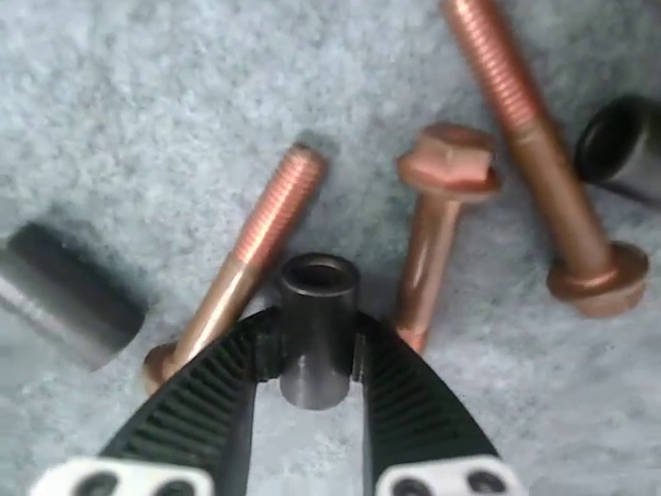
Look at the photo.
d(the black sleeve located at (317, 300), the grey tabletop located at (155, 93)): 53 mm.
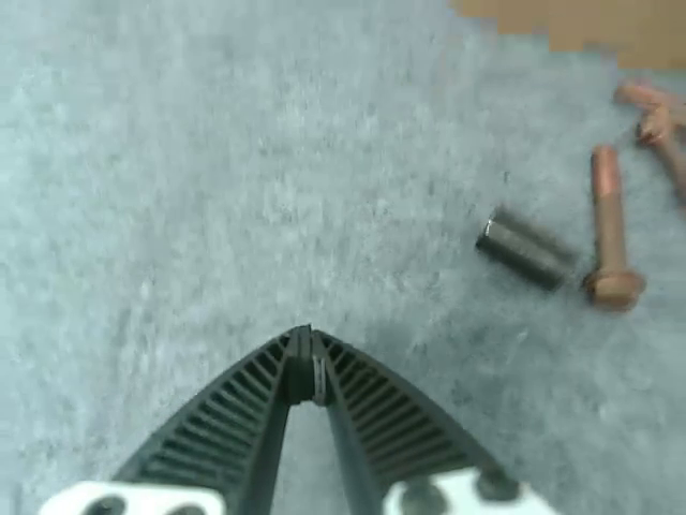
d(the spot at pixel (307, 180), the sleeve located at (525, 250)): 94 mm.
